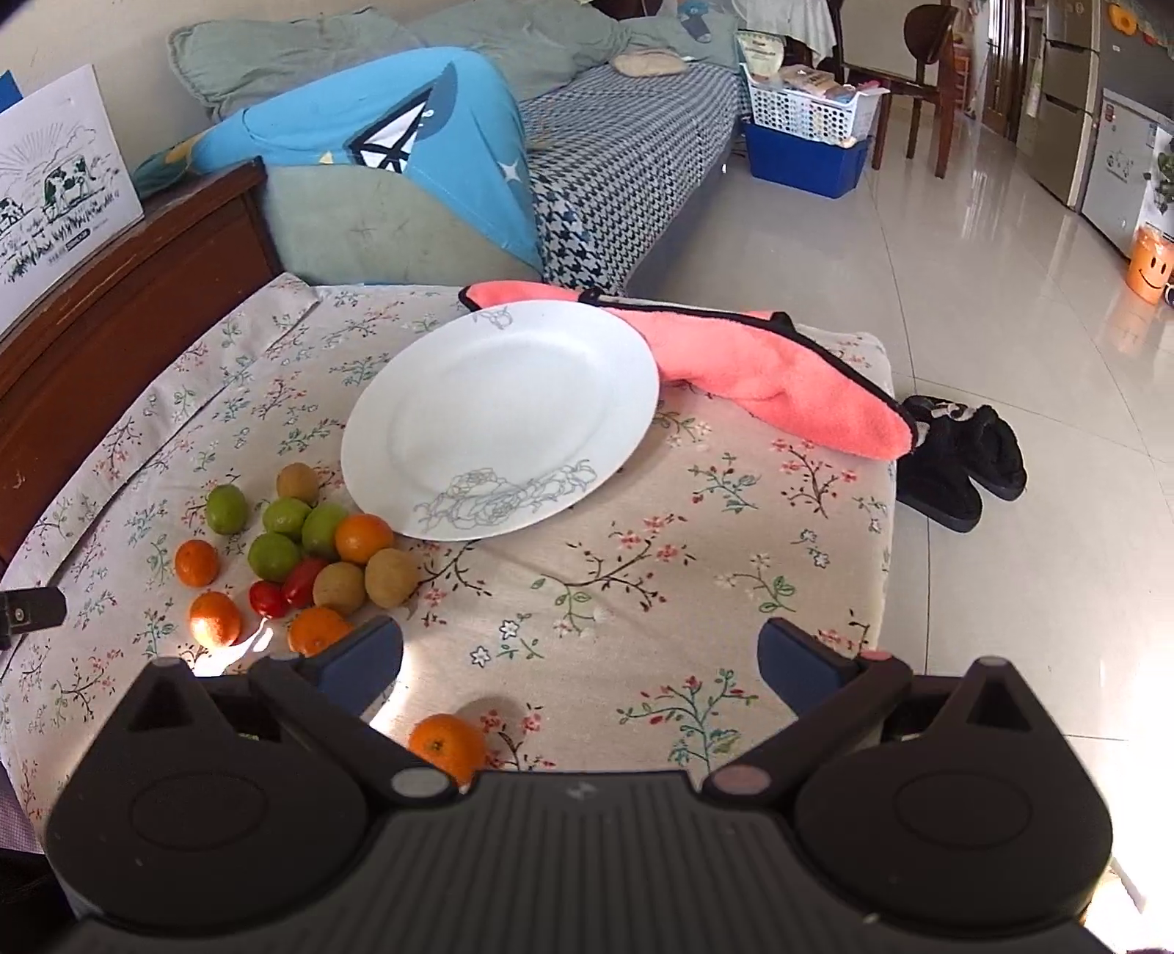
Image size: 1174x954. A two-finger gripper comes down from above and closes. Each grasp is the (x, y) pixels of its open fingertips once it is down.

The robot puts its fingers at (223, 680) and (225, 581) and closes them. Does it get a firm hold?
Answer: Yes

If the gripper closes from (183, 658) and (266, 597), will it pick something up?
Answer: No

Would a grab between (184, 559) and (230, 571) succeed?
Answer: Yes

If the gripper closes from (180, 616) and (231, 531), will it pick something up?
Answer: No

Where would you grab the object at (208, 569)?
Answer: [[170, 590], [237, 547]]

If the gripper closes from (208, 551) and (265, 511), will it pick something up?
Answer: No

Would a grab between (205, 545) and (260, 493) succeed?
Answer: Yes

